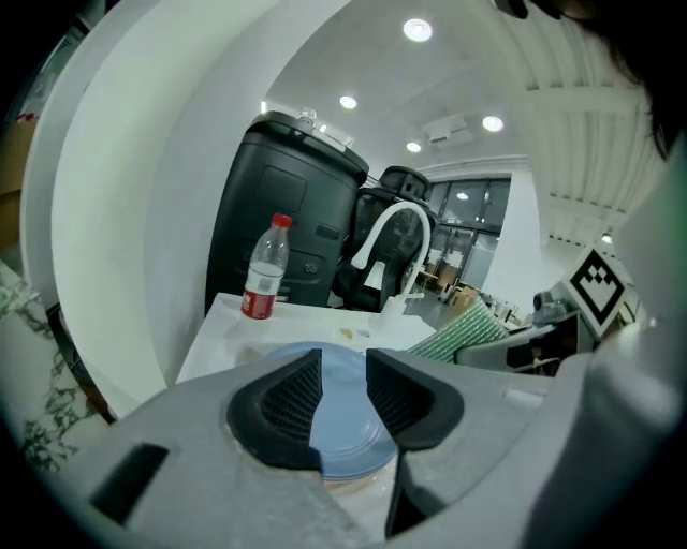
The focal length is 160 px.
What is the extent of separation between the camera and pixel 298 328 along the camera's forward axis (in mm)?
352

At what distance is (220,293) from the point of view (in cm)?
31.2

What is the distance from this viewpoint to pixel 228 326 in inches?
10.15

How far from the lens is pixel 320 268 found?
0.674 meters

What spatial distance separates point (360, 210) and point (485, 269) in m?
4.891

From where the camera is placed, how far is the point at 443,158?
4406mm

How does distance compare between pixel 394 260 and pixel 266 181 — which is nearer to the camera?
pixel 266 181

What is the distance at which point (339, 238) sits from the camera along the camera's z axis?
69.1 cm

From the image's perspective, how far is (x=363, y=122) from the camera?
14.199 ft

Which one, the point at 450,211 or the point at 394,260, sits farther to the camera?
the point at 450,211

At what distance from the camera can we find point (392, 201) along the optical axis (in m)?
0.793

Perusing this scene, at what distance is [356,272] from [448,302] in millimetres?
3938

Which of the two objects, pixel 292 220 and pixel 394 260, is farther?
pixel 394 260

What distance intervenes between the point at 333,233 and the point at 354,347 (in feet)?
1.483

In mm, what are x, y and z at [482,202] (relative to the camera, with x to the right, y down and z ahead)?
(4443, -2213, 3985)

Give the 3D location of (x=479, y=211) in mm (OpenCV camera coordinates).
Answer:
(4310, -1892, 4067)

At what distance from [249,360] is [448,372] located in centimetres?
27.9

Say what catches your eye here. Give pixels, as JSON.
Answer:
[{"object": "plate", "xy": [341, 430]}]
